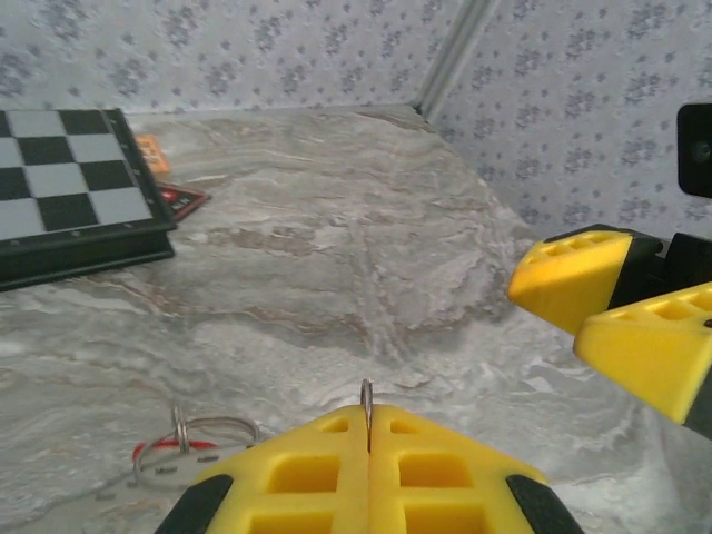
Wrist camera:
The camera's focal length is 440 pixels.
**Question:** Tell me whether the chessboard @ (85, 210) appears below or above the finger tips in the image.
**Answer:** above

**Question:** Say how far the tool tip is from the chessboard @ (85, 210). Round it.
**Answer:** approximately 37 centimetres

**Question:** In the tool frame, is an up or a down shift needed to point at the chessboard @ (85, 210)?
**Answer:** down

